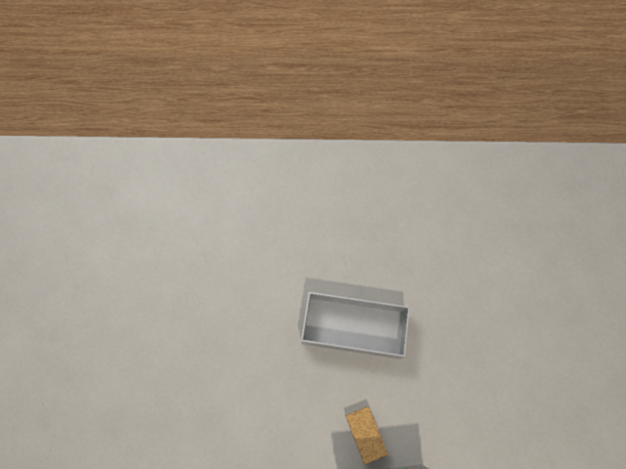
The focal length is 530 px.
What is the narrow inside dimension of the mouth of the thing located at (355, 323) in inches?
approx. 2.3 inches

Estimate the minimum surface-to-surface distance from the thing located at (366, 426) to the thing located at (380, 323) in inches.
approx. 2.4 inches

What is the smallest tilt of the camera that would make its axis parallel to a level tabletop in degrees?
approx. 72 deg

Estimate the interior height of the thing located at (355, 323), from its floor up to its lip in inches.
approx. 1.4 inches

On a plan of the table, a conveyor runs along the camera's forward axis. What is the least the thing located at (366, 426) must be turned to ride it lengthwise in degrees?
approx. 21 deg

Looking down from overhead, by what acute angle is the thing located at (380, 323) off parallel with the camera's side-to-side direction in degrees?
approx. 9 deg

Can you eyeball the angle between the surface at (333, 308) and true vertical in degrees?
approx. 89 deg

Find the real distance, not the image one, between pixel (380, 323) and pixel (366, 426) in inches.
approx. 5.0 inches

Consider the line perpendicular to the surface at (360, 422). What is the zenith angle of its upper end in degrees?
approx. 0 deg

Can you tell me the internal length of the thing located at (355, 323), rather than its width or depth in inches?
approx. 4.8 inches

